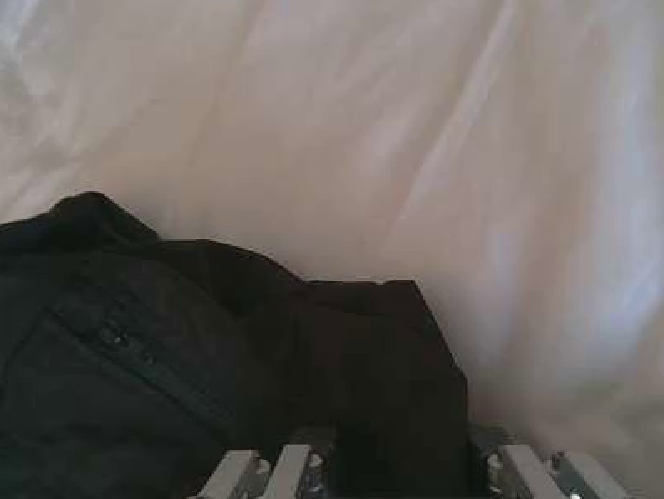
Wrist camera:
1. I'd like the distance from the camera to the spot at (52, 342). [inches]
10.8 inches
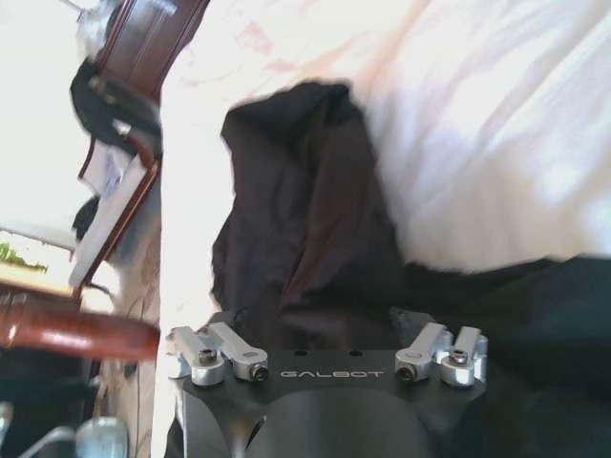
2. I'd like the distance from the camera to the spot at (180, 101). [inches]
47.2 inches
